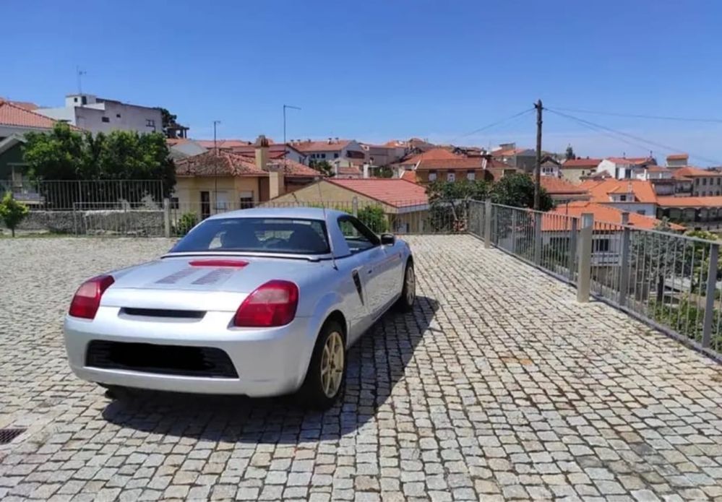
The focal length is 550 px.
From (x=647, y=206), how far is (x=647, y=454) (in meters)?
76.3

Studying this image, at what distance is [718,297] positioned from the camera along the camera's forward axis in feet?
16.7

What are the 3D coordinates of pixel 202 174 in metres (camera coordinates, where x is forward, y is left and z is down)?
(35.22, 10.15, -4.92)

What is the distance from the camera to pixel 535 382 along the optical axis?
4.60 m

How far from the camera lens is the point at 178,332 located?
3.38 metres

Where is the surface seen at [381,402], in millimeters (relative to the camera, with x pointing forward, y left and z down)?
(4191, -155, 1159)

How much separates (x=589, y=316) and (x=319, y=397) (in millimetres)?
4369

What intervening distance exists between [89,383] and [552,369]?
13.2 ft

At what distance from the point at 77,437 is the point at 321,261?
81.1 inches

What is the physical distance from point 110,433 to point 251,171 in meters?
32.9

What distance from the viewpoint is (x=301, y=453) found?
11.1ft

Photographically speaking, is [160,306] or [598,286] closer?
[160,306]

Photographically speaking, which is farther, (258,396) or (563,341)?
(563,341)

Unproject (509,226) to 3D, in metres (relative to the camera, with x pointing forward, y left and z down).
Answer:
(12.42, -3.35, -0.56)

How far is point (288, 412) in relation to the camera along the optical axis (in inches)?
158

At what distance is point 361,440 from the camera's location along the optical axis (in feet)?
11.6

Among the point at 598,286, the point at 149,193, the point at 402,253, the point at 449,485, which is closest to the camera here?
the point at 449,485

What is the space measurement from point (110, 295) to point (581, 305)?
5994mm

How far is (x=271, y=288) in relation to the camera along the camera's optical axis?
3.51 metres

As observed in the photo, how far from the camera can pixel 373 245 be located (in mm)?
5730

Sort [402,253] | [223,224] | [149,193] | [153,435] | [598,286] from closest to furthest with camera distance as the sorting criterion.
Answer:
1. [153,435]
2. [223,224]
3. [402,253]
4. [598,286]
5. [149,193]

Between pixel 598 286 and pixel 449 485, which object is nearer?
pixel 449 485

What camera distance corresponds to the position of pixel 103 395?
4.34 metres
